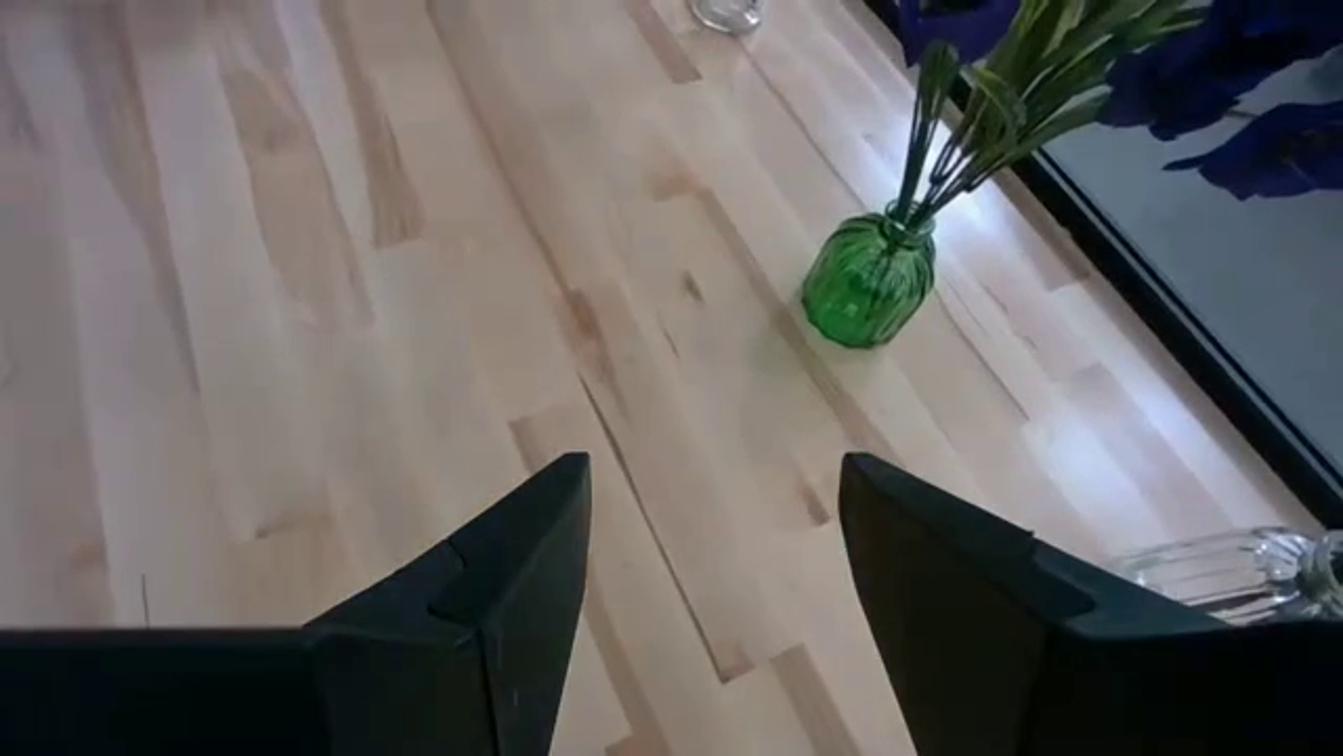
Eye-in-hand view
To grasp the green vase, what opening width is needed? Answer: That'd be about 68 mm.
